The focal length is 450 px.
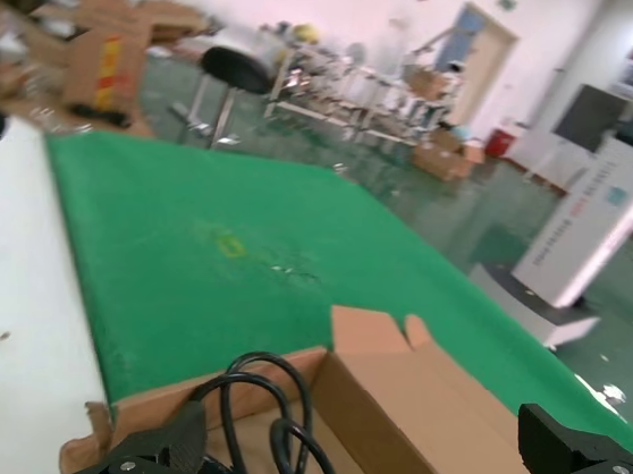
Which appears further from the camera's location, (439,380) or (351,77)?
(351,77)

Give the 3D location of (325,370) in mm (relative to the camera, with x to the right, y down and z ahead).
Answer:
(7, 113, 377)

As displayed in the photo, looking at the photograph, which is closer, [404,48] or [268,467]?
[268,467]

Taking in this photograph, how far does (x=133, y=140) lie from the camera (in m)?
0.70

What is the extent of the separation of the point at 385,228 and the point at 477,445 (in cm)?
44.6

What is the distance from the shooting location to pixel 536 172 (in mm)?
6294

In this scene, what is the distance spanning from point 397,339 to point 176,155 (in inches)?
17.85

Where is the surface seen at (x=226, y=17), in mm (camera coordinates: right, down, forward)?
(-835, -2035, 4087)

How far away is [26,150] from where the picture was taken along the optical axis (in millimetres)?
569

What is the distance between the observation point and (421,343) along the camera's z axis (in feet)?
1.75

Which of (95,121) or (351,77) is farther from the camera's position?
(351,77)

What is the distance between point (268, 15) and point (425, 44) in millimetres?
1963

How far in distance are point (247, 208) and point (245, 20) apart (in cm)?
408.2

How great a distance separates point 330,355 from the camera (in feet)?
1.23

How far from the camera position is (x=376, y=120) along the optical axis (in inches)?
204.25

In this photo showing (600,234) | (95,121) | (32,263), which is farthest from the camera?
(600,234)

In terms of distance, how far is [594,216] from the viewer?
2015 mm

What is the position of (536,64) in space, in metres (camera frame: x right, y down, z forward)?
(3.076, -2.425, 6.056)

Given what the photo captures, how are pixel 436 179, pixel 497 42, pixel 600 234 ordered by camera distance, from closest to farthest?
pixel 600 234 → pixel 436 179 → pixel 497 42

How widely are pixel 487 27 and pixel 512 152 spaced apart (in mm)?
1998

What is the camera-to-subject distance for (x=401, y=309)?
590 mm

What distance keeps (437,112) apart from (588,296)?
8.665ft

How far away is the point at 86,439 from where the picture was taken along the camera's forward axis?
24.8cm
